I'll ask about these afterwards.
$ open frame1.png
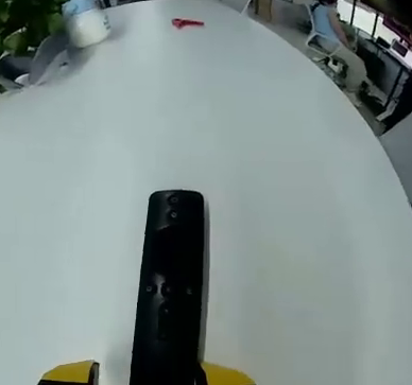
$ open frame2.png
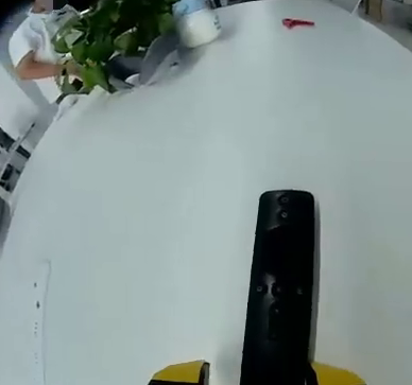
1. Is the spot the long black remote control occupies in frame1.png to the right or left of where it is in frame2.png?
Left.
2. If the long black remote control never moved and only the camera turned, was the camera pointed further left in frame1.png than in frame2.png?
No.
